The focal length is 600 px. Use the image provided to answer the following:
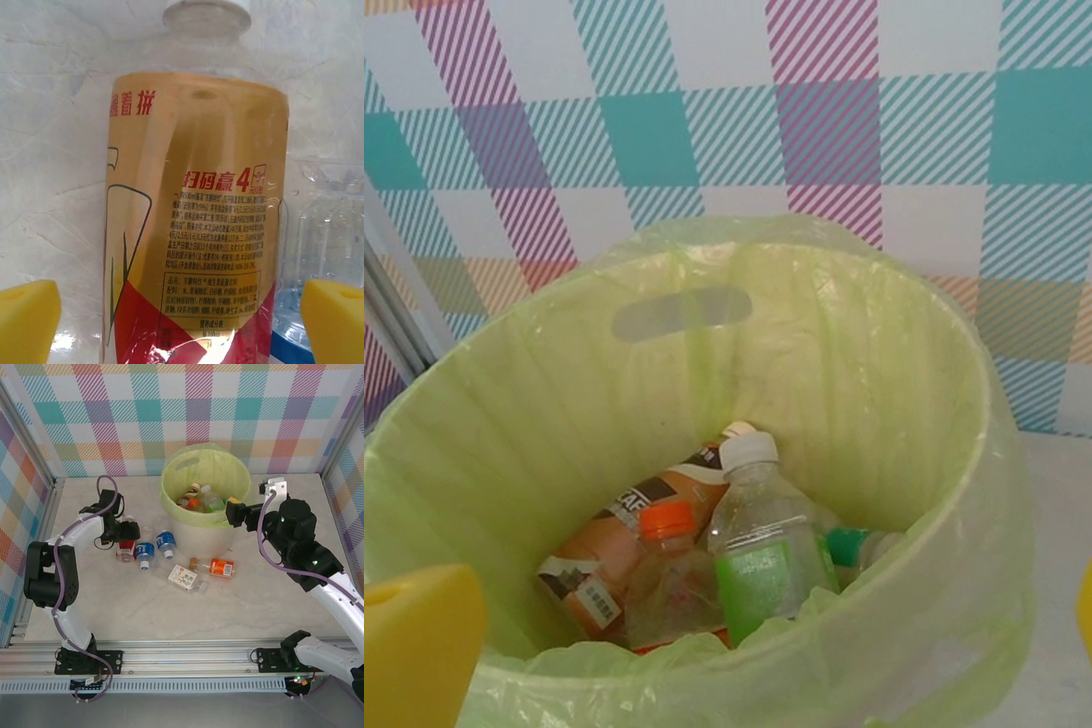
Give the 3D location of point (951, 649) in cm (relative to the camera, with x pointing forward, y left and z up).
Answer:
(17.8, -6.9, -8.8)

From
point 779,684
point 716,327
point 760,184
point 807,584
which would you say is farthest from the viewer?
point 760,184

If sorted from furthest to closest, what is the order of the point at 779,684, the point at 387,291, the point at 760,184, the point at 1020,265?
1. the point at 387,291
2. the point at 760,184
3. the point at 1020,265
4. the point at 779,684

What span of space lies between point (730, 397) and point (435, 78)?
0.47 meters

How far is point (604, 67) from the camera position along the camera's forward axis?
542 millimetres

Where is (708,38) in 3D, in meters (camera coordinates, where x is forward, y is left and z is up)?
(0.492, 0.015, 0.269)

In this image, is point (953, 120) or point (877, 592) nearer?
point (877, 592)

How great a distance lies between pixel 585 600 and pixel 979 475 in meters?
0.24

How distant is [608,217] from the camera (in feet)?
2.11

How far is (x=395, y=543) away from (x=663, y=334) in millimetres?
197

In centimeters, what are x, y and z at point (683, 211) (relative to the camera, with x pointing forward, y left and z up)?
(60.4, 4.4, 15.3)

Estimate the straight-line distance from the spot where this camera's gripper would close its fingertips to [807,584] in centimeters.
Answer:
20.4

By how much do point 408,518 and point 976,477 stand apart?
224 millimetres

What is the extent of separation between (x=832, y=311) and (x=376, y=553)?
242 mm

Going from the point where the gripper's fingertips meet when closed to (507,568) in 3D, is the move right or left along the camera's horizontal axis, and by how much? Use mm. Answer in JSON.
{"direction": "left", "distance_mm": 124}

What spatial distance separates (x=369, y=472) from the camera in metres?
0.25

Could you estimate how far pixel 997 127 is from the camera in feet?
1.48

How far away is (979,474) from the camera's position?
0.19 metres

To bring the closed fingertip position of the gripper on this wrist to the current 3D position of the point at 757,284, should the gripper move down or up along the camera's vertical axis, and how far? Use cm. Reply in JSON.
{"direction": "up", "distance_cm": 8.4}

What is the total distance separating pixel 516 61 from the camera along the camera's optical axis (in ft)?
1.87

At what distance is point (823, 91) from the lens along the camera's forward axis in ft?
1.58

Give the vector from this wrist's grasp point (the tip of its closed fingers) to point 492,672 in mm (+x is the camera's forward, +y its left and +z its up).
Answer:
(74, 72, -49)

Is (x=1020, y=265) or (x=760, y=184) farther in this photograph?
(x=760, y=184)

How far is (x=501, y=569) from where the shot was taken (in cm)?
31.3

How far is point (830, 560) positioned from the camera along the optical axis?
0.30 metres

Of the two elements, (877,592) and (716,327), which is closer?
(877,592)

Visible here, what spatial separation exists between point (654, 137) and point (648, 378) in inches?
11.02
